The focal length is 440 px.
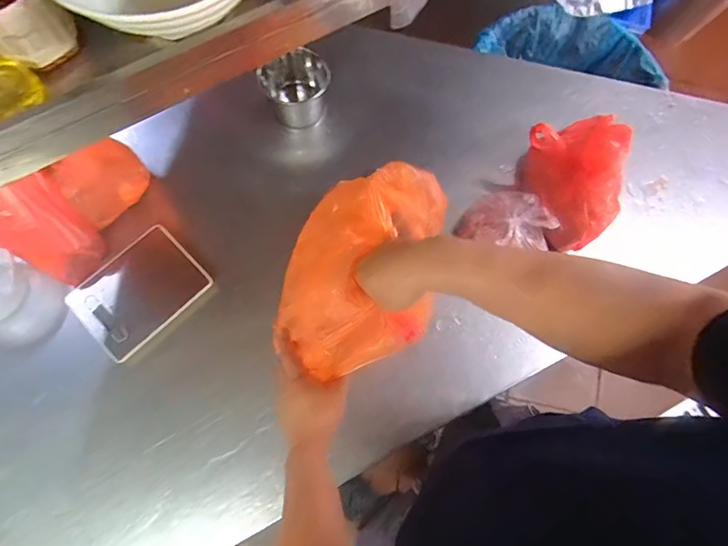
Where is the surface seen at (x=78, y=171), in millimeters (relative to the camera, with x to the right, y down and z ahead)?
(-415, -148, 634)

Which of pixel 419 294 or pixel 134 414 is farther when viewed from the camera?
pixel 134 414

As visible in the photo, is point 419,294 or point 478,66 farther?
point 478,66

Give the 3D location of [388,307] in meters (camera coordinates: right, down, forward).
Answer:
(0.025, 0.036, 0.458)

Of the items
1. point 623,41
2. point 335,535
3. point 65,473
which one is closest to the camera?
point 335,535

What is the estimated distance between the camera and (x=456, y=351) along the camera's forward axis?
690 mm

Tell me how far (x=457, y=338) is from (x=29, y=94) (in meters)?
0.595

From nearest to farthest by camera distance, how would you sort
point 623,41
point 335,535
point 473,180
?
point 335,535 < point 473,180 < point 623,41

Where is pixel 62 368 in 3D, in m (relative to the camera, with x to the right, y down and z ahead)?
(-0.455, 0.145, 0.658)

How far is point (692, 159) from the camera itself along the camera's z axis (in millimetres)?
817

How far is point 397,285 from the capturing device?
1.475 ft

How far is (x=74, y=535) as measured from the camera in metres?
0.604

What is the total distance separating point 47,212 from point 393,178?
496mm

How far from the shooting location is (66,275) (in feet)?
2.170

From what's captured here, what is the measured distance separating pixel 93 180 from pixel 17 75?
0.328 m

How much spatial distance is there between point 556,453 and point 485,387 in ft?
1.074

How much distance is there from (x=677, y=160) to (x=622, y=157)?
0.266 m

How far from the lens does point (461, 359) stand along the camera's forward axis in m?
0.687

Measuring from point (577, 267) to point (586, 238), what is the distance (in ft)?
1.140

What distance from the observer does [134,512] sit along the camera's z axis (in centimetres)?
61.4

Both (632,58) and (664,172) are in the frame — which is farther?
(632,58)

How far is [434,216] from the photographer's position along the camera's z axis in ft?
1.744

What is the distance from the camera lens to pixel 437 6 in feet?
4.408
